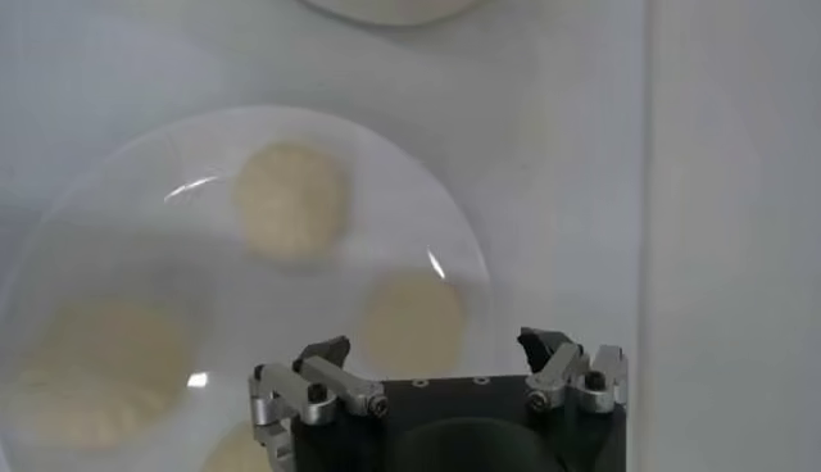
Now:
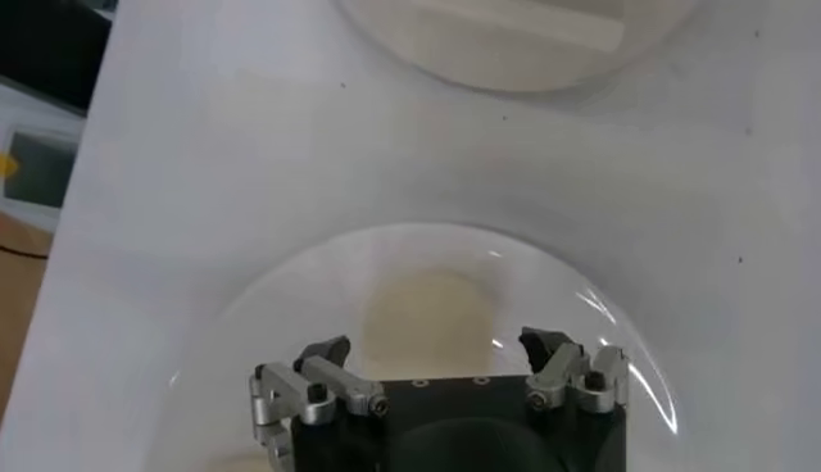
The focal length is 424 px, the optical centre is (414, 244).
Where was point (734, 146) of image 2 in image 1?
[523, 89]
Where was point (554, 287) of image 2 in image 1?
[396, 170]
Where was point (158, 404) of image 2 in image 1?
[19, 261]
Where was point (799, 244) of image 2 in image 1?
[563, 161]
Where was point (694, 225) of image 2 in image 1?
[497, 140]
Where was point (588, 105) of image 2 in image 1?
[422, 43]
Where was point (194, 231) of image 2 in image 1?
[62, 100]
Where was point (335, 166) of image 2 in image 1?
[210, 59]
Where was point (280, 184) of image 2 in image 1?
[156, 68]
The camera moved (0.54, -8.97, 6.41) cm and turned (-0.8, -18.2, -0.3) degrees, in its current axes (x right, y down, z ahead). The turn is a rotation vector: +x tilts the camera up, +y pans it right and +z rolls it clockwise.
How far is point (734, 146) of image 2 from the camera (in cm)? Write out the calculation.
In image 1: (523, 89)
Lens distortion: small
With the camera's turn undone = (523, 89) rotated by (0.8, 18.2, 0.3) degrees = (688, 59)
Parallax in y = 59 - 146 = -87 px
Pixels from centre = 59 - 244 = -185 px
Depth = (focal length * move down - pixels from centre * move ahead) / parallax = (424 * (-8.97) - (-185) * 6.41) / (-87) = (-3803.28 - (-1185.85)) / (-87) = -2617.43 / (-87) = 30.1 cm
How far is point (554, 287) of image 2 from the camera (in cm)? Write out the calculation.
In image 1: (396, 170)
Lens distortion: small
With the camera's turn undone = (396, 170) rotated by (0.8, 18.2, 0.3) degrees = (534, 161)
Parallax in y = 161 - 287 = -126 px
Pixels from centre = 161 - 244 = -83 px
Depth = (focal length * move down - pixels from centre * move ahead) / parallax = (424 * (-8.97) - (-83) * 6.41) / (-126) = (-3803.28 - (-532.03)) / (-126) = -3271.25 / (-126) = 26.0 cm
